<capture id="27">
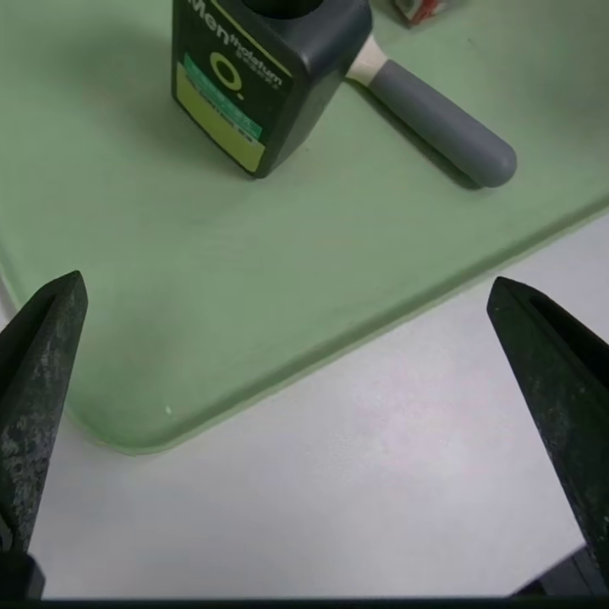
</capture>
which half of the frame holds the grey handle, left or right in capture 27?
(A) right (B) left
A

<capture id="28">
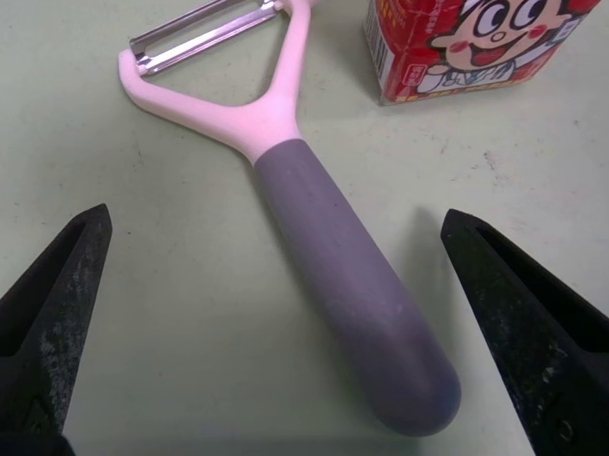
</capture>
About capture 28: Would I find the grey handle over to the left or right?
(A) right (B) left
A

